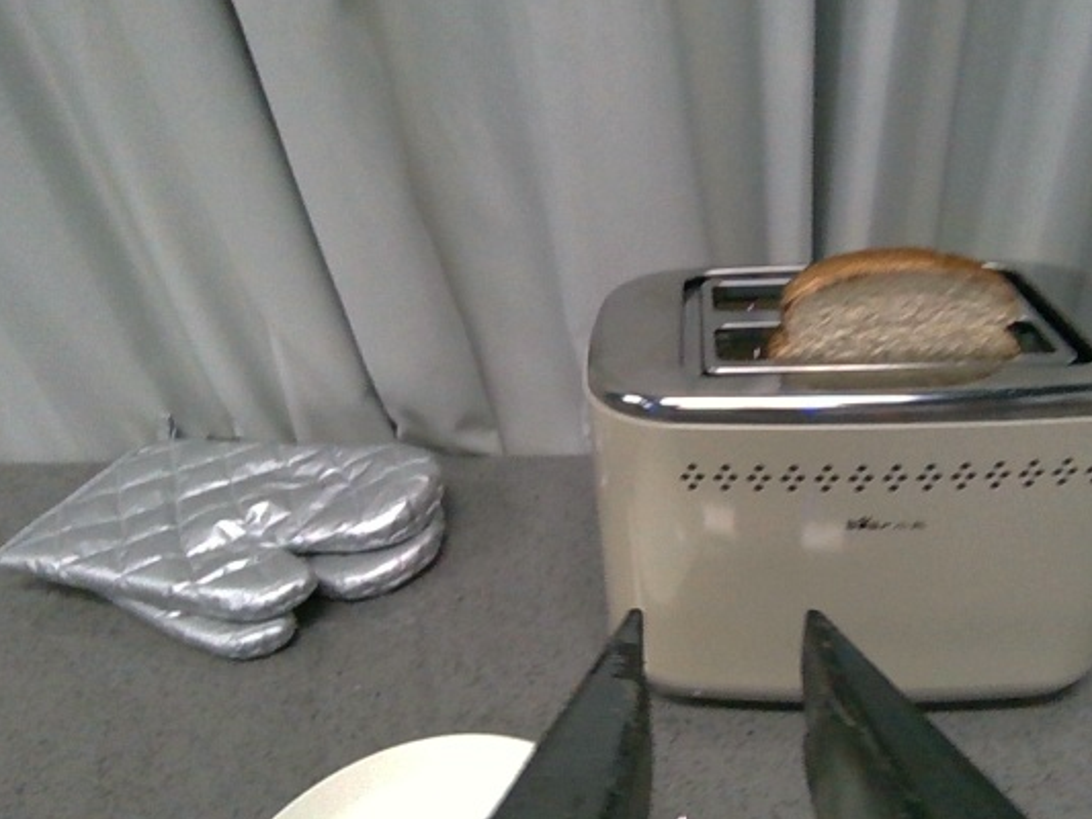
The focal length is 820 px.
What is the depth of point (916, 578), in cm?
35.0
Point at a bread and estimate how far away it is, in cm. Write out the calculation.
Position in the image: (904, 304)
Edge pixels: (781, 306), (1019, 306)
Apparent size = 1019 - 781 = 238 px
Real size ~ 9.7 cm
Depth = focal length * real size / apparent size = 820 * 9.7 / 238 = 33.4 cm
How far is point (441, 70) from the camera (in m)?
0.515
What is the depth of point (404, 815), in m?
0.359
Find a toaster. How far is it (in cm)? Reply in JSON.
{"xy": [953, 508], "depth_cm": 33.0}
